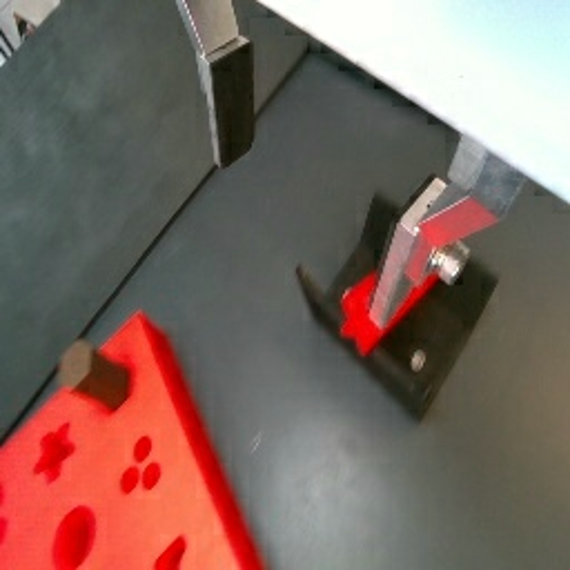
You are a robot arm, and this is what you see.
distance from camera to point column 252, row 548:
11.2 inches
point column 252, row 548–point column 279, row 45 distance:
17.3 inches
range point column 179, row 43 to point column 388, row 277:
16.0 inches
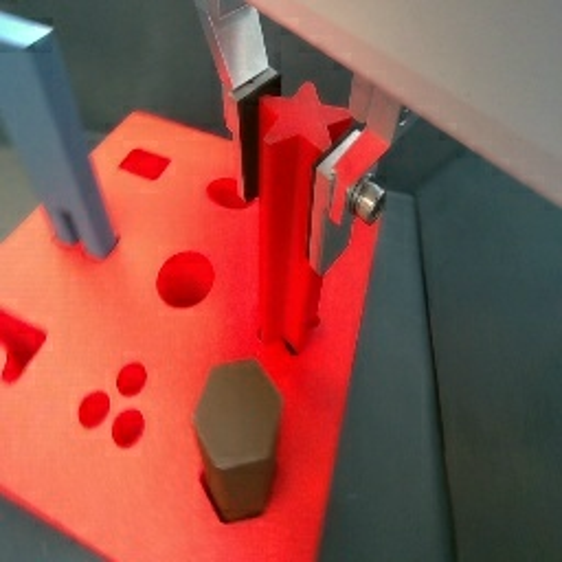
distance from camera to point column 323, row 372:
7.4 inches
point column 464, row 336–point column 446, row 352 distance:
0.6 inches
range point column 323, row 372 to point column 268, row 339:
1.3 inches
